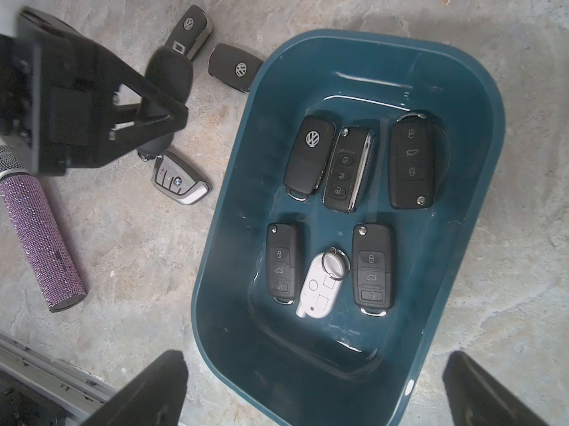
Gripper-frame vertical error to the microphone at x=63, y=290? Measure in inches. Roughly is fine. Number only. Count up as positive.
-6
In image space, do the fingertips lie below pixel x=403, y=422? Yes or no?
No.
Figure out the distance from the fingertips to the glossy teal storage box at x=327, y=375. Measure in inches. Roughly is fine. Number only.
6
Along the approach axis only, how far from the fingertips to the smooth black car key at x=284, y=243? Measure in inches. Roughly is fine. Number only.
5
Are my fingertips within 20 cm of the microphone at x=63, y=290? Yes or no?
No.
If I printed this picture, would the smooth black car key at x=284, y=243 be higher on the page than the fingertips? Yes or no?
Yes.
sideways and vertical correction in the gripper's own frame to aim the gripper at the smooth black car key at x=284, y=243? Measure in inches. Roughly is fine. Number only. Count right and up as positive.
(-1, -2)
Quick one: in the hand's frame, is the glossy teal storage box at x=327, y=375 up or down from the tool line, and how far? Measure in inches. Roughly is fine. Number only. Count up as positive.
-5
